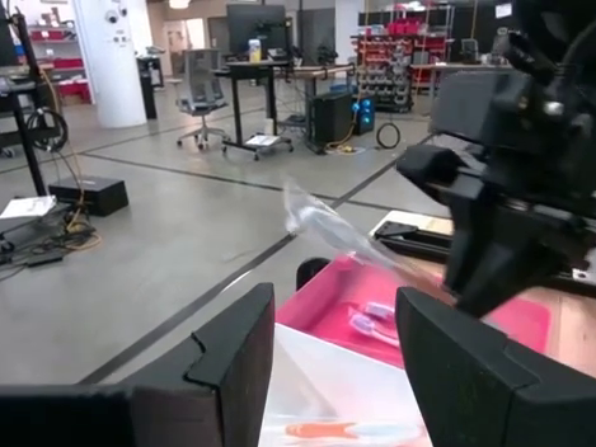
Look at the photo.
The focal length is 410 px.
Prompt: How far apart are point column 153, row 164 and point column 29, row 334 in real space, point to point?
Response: 276 cm

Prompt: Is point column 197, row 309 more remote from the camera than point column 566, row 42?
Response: Yes

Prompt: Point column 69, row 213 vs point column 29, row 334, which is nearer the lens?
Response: Point column 29, row 334

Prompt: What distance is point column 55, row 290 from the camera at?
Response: 224 cm

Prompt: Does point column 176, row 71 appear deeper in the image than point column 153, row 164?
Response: Yes

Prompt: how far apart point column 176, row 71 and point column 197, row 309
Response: 516 cm

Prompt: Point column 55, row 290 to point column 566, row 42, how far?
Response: 255 cm

